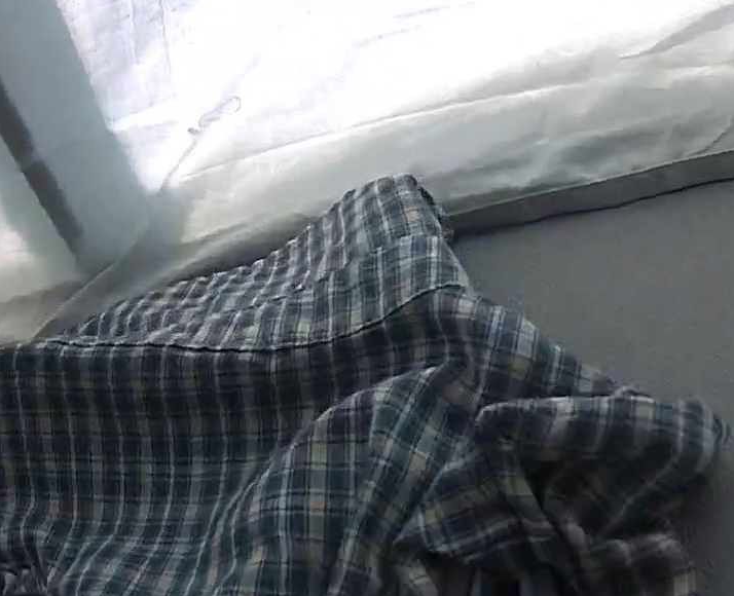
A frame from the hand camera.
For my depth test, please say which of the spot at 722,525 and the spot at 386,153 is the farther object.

The spot at 386,153.

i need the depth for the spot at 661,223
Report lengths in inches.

10.1 inches.

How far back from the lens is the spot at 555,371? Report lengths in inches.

7.5 inches.

